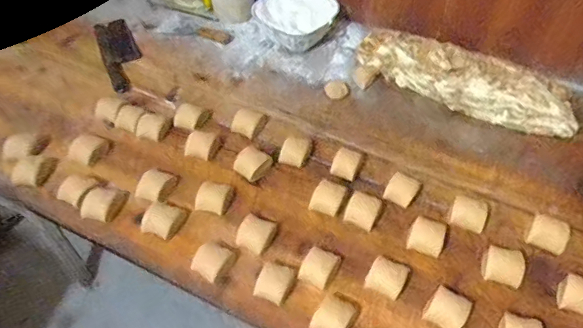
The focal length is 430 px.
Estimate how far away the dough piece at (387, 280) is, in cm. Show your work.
Endpoints: (369, 269), (404, 285)
Physical span ≈ 6.1 cm
Span in pixels = √((404 - 369)² + (285 - 269)²) = 38 px
Distance = focal length × physical span / span in pixels = 430 × 6.1 / 38 = 69.0 cm
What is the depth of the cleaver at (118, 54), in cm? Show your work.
Endpoints: (102, 23), (127, 91)
Physical span ≈ 17.3 cm
Span in pixels = √((127 - 102)² + (91 - 23)²) = 72 px
Distance = focal length × physical span / span in pixels = 430 × 17.3 / 72 = 103.3 cm
